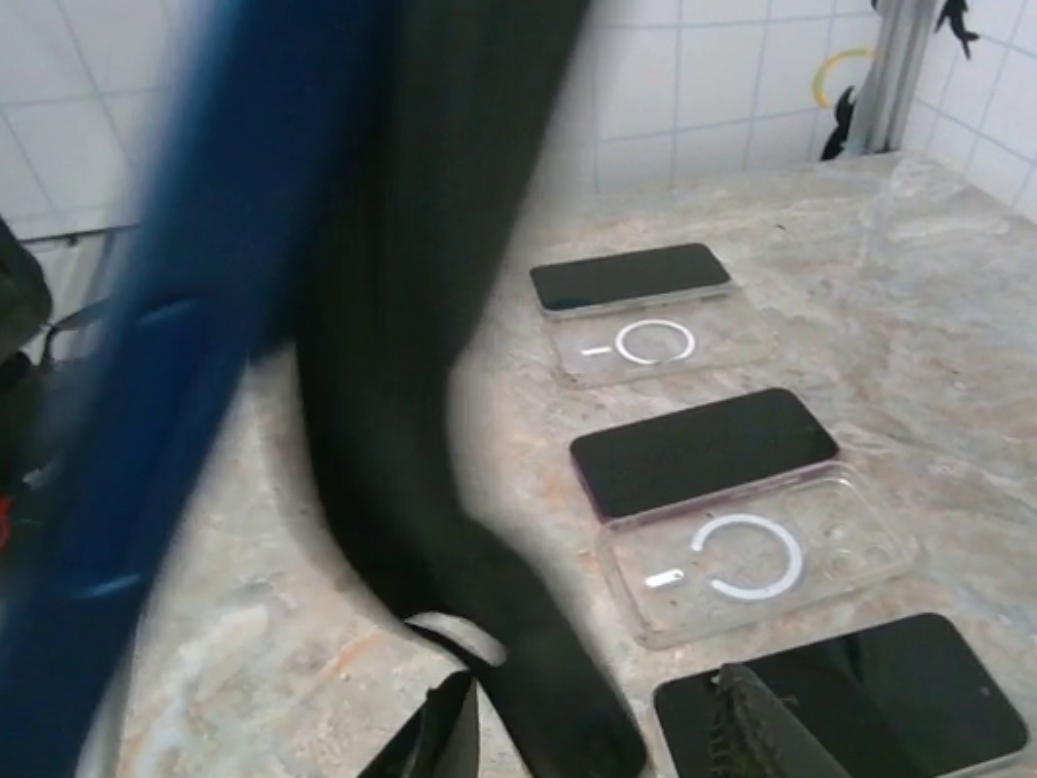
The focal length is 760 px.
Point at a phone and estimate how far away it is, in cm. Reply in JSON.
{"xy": [685, 456], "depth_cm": 43.5}
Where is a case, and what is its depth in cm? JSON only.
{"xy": [703, 568], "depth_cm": 38.4}
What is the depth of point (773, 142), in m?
0.814
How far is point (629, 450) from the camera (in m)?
0.439
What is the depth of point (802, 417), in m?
0.456
